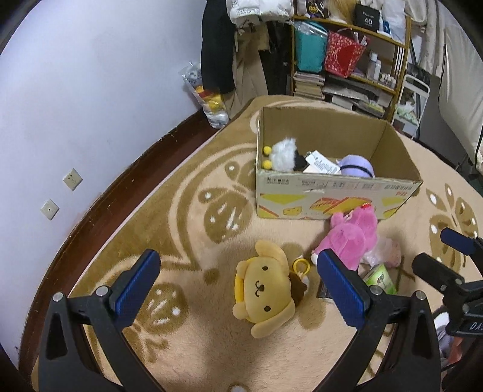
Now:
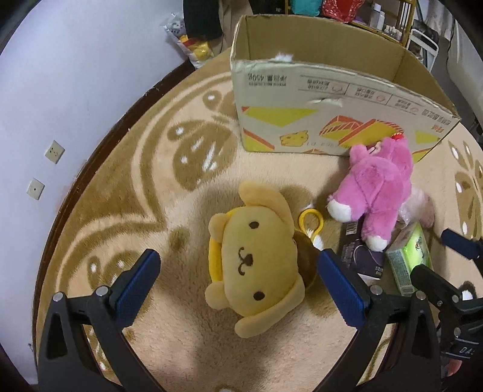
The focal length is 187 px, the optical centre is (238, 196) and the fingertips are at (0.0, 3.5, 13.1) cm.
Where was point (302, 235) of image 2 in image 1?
[295, 275]
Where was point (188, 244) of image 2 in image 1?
[218, 279]
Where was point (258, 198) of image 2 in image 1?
[267, 252]
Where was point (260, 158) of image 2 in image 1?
[268, 222]
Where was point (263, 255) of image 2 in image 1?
[270, 286]
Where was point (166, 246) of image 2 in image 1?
[201, 280]
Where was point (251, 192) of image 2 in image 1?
[263, 248]
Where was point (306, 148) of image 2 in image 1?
[301, 216]
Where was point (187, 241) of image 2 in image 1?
[217, 278]
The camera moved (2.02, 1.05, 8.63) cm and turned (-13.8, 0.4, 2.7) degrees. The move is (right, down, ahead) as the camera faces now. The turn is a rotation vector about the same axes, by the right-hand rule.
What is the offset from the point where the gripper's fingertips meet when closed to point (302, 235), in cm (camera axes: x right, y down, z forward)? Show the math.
In image 1: (295, 275)
Lens distortion: too large to triangulate
Estimated depth ~ 13.6 cm
Right of the camera ~ 4.9 cm
Down from the camera ~ 3.0 cm
Offset = (right, down, depth) - fingertips = (4.9, 3.0, 13.6) - (0.0, 3.5, 13.1) = (4.9, -0.5, 0.5) cm
Is that point where the fingertips would close? maybe
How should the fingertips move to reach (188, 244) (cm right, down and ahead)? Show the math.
In image 1: (218, 279)
Lens distortion: small
Corrected for the turn = (218, 279) rotated by (13.8, -0.4, -2.7) degrees = (221, 230)
Parallax in x = 221 - 188 = 33 px
Pixels from centre = 221 - 238 = -17 px
Depth = (focal length * move right - pixels from centre * move ahead) / parallax = (187 * 2.02 - (-17) * 8.63) / 33 = (377.74 - (-146.71)) / 33 = 524.45 / 33 = 15.9 cm
Right of the camera ~ -4.5 cm
Down from the camera ~ 4.2 cm
Offset = (right, down, depth) - fingertips = (-4.5, 4.2, 15.9) - (0.0, 3.5, 13.1) = (-4.5, 0.7, 2.8) cm
Is that point where the fingertips would close? no
